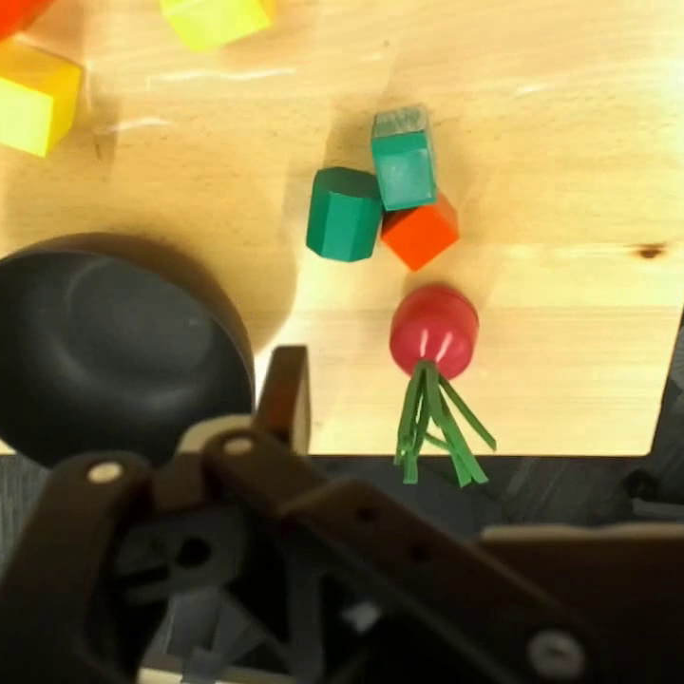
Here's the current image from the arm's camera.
Not the length, the width: how wide is the green block seen at (x=345, y=216) (millimeters)? Reply in plain English. Looks like 41 mm.
Not the length, the width: how wide is the teal block seen at (x=404, y=162) (millimeters)? Reply in plain English. Looks like 31 mm.
Not the length, the width: how wide is the orange block seen at (x=421, y=230) (millimeters)? Reply in plain English. Looks like 42 mm.
Which of the red radish-like toy and the teal block seen at (x=404, y=162) is at the greater distance from the camera? Reply in plain English. The farther one is the red radish-like toy.
